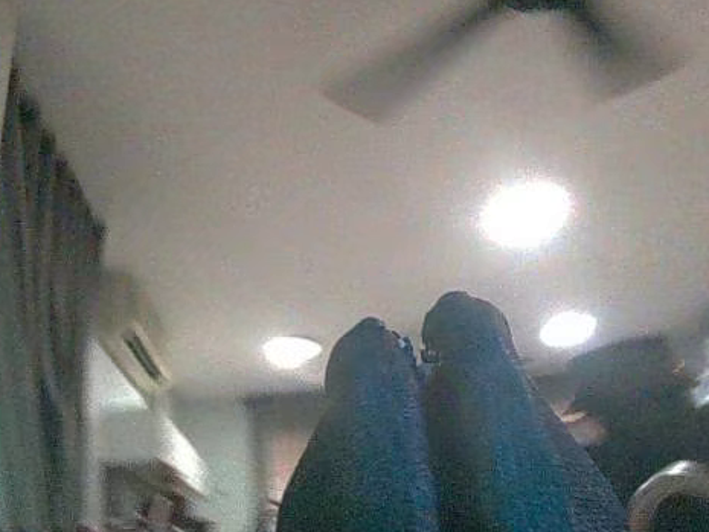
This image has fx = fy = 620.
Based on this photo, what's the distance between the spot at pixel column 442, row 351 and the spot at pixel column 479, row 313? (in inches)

0.3

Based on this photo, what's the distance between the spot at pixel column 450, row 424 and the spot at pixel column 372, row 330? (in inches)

0.8

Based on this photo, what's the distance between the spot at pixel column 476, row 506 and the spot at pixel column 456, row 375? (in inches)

0.7

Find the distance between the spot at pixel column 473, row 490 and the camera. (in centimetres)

6.0

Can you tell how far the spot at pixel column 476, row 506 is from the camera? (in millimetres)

59

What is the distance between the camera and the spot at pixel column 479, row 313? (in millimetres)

85

